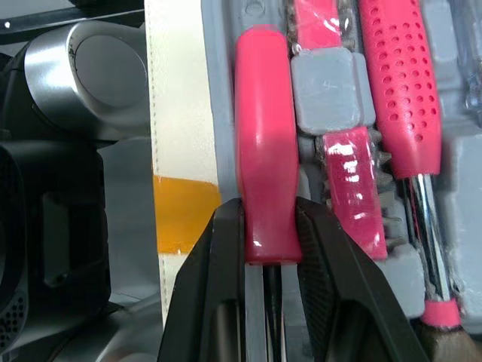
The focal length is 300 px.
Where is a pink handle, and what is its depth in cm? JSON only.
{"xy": [260, 113], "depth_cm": 9.5}
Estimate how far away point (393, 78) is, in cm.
9.9
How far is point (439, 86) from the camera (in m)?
0.109
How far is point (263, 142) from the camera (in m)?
0.093
